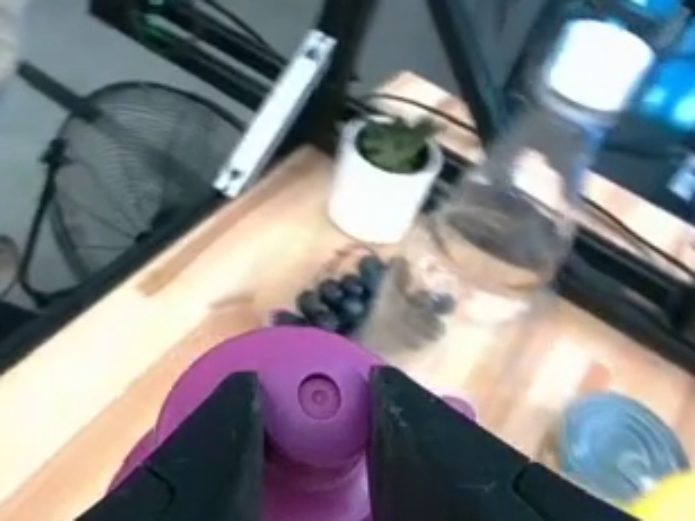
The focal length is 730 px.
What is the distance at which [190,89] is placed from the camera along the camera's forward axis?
1.146 m

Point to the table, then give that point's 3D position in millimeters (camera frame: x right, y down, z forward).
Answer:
(48, 445), at (-179, 111, 419)

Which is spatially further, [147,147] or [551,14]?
[551,14]

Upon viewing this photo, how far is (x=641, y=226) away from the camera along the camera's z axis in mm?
711

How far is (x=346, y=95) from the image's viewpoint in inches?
25.69

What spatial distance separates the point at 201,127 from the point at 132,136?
16.2 centimetres

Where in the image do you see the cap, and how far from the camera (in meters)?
(317, 402), 0.106 meters

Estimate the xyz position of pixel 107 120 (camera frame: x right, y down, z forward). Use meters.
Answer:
(-0.417, -0.243, 1.243)

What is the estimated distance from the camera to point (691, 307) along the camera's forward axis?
58.6 centimetres

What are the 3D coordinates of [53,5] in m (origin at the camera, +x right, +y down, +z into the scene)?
(-0.968, -0.839, 2.339)

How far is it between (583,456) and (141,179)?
96.0 centimetres

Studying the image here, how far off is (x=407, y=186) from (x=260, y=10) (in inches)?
80.78

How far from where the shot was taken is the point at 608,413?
50.5 centimetres

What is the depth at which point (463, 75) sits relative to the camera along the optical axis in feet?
1.868

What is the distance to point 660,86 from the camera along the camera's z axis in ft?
8.691

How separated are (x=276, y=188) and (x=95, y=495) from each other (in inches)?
12.30

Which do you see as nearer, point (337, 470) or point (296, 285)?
point (337, 470)

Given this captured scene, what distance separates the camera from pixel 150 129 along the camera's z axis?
121.2 centimetres

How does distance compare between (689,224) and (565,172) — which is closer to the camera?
(565,172)
